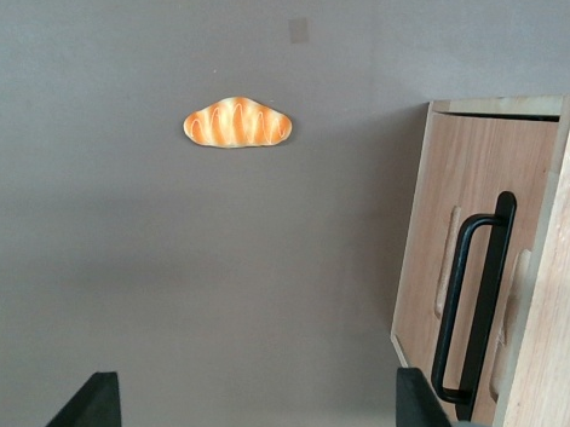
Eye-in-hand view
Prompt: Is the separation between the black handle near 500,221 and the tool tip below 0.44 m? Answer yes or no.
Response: Yes.

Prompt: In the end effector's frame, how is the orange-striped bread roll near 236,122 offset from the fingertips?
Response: 0.052 m to the left, then 0.084 m up, then 0.437 m forward.

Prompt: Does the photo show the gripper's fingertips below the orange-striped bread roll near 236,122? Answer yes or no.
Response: Yes.

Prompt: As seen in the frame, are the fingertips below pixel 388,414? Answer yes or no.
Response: No.

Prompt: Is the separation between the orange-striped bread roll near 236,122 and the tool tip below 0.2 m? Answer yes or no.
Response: No.

